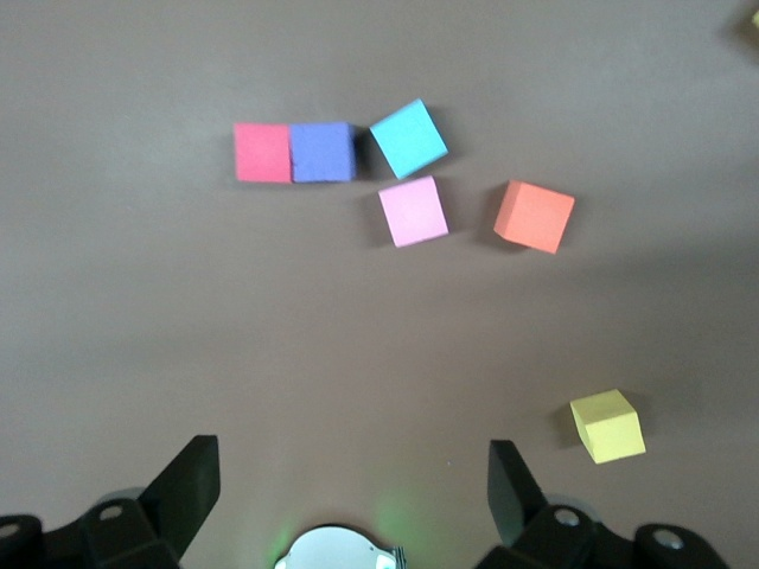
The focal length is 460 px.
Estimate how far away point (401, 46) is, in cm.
50.5
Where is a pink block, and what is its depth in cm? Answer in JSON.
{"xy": [412, 208], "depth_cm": 49.5}
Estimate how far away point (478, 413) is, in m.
0.626
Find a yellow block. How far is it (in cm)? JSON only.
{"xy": [605, 415], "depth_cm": 56.8}
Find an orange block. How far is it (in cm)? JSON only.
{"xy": [534, 216], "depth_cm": 49.2}
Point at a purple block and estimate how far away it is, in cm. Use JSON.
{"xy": [323, 151], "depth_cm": 48.1}
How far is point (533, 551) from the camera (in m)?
0.091
